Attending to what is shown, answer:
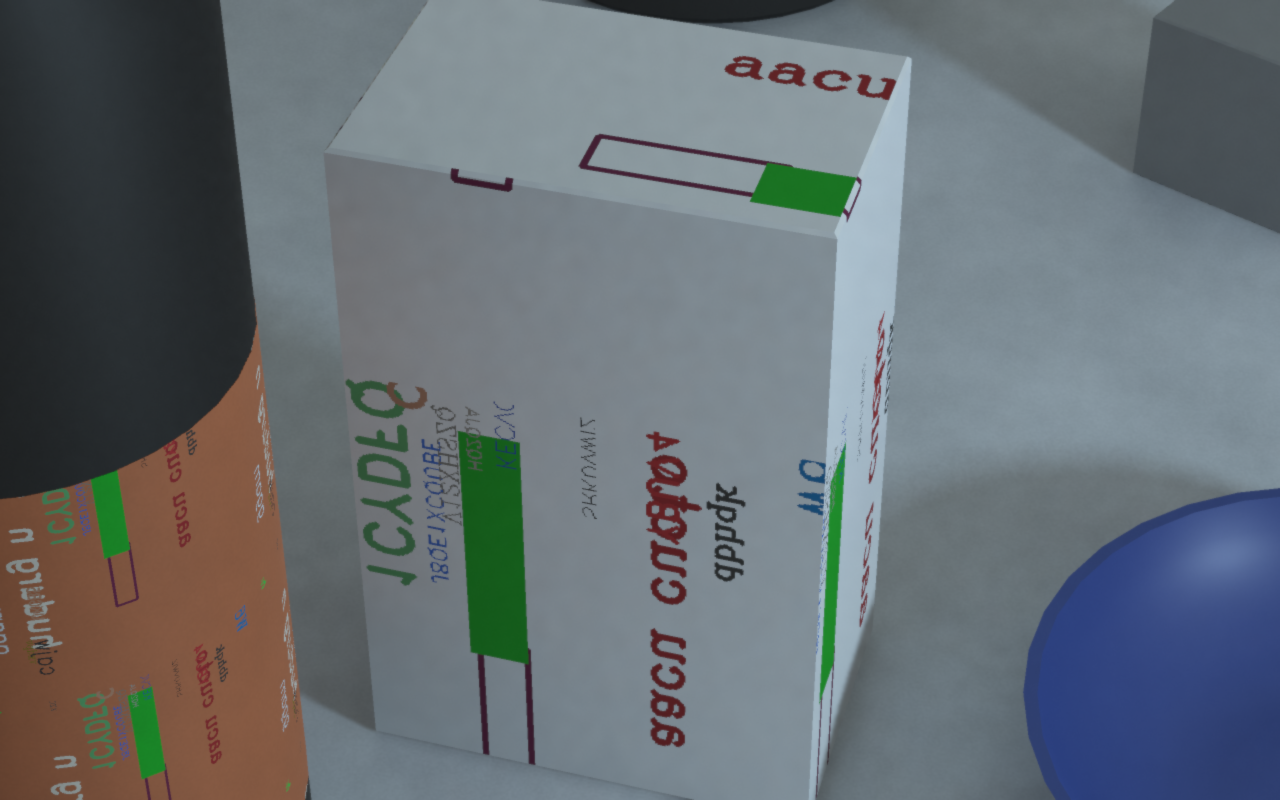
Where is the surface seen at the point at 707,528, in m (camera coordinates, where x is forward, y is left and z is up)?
(0.556, -0.014, -0.026)

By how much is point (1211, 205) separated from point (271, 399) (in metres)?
0.270

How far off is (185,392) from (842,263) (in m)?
0.127

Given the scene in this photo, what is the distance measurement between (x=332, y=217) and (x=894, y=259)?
0.393ft

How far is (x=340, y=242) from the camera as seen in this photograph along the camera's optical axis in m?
0.537

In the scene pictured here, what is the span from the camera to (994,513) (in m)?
0.681

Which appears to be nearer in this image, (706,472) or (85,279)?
(85,279)

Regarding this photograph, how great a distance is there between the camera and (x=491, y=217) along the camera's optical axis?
0.523 m

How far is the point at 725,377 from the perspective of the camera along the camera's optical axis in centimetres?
53.0

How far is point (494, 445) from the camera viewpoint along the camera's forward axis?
0.559m

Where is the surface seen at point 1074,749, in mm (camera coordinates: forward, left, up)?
(594, -93, -75)

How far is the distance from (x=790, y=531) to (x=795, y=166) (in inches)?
3.00

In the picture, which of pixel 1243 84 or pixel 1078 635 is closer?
pixel 1078 635

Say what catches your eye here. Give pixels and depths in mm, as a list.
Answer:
- box (619,387): 540 mm

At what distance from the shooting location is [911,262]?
0.762 metres

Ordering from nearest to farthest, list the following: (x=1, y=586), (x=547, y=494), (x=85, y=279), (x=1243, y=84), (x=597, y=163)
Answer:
(x=85, y=279), (x=1, y=586), (x=597, y=163), (x=547, y=494), (x=1243, y=84)

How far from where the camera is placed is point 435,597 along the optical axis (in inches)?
23.27

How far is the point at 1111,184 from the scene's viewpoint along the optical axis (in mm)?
790
